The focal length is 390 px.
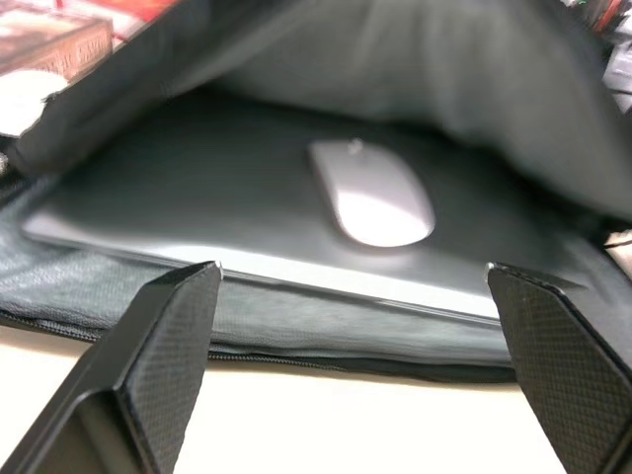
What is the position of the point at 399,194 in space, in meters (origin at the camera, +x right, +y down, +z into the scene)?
(0.050, -0.024, 0.232)

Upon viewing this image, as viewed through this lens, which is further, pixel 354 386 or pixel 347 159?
pixel 347 159

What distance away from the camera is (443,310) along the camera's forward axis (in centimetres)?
19.3

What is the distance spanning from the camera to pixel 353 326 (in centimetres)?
18.4

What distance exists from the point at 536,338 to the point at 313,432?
0.334 ft

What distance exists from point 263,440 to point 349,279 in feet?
0.265

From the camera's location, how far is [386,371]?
7.00 inches

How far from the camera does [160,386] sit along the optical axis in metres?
0.065

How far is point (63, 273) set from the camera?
0.159 metres

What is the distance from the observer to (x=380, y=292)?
7.52 inches

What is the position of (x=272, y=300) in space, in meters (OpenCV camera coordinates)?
(-0.020, 0.031, 0.181)

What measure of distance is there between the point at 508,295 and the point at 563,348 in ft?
0.076

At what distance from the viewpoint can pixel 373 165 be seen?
0.800ft

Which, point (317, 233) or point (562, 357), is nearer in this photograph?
point (562, 357)

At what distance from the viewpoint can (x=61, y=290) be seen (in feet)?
0.507

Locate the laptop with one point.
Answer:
[247, 211]

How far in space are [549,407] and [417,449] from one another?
91 millimetres

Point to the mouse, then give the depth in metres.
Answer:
(369, 192), 0.226 metres
